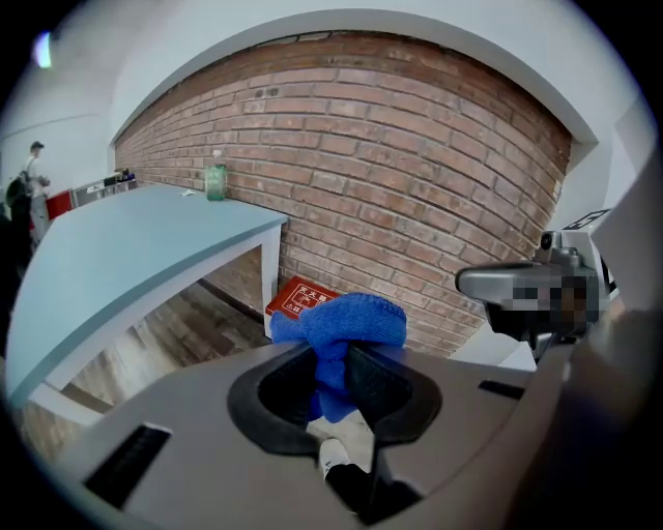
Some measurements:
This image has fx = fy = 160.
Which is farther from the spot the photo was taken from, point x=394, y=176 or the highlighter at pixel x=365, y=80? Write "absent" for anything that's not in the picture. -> absent
Check whether the camera can see a blue cloth. True or false? -> True.
Find the green bottle. Give the pixel, then the depth in millimetres. Write "absent" for anything that's not in the picture. -> x=217, y=178, 484 mm
